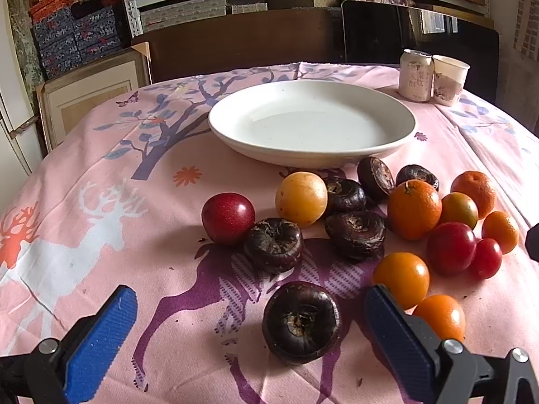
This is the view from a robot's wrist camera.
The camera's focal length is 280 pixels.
Where should a robot be, right or left of the cherry tomato at <486, 258>, to pull it away from the side edge of the picture it's nearest?
left
Suppose a fan blew on the cherry tomato at <486, 258> from the side that faces away from the centre of the picture. Which way would it get pushed, right or left?
left
